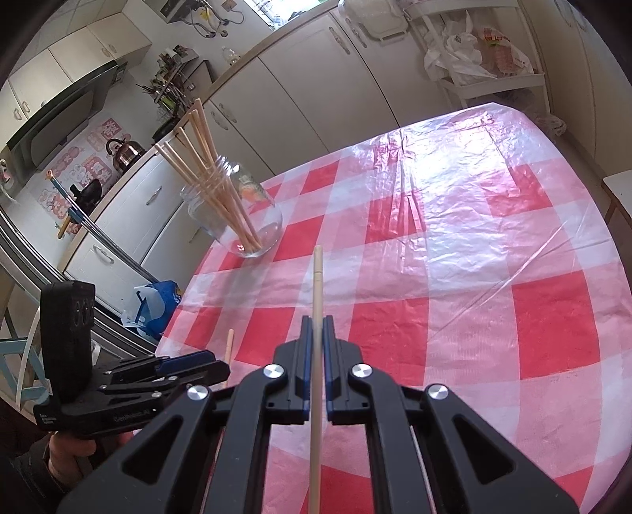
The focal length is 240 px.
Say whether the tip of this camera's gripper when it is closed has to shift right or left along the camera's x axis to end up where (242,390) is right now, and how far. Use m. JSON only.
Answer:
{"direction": "left", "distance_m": 0.025}

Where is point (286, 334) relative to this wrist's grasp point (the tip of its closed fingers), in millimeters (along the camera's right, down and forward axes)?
(-27, 20, 63)

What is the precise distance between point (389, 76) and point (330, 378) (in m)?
1.035

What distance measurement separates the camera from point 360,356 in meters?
0.091

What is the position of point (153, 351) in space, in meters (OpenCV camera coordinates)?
(-0.498, 0.261, 0.580)

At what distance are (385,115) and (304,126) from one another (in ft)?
1.260

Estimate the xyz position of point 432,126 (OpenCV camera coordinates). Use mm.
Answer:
(146, -177, 249)

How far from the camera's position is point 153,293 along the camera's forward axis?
0.684 metres

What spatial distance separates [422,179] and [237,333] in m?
0.236

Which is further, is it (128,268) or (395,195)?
(128,268)

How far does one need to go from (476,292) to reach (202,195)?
0.252 m

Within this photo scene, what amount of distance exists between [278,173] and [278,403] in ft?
4.550

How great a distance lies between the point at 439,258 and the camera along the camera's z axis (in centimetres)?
15.4

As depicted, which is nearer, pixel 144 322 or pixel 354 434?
pixel 354 434

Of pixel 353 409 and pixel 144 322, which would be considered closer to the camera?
pixel 353 409

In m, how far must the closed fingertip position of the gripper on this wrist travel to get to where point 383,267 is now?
0.077

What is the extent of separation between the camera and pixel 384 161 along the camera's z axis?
26.3cm

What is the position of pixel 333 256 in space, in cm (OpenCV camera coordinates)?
(1.4, -0.8, 21.8)

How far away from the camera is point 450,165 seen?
19.7 cm

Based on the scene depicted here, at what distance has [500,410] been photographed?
0.078m

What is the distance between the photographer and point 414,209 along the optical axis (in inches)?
7.64

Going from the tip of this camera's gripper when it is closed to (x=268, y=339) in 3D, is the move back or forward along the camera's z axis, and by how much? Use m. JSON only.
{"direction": "forward", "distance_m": 0.071}

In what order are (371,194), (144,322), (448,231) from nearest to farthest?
1. (448,231)
2. (371,194)
3. (144,322)

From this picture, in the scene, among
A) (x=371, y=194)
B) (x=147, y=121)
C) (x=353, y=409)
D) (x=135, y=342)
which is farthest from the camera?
(x=147, y=121)

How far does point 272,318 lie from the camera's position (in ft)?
0.698

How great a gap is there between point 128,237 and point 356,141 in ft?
3.982

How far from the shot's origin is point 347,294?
18.3 centimetres
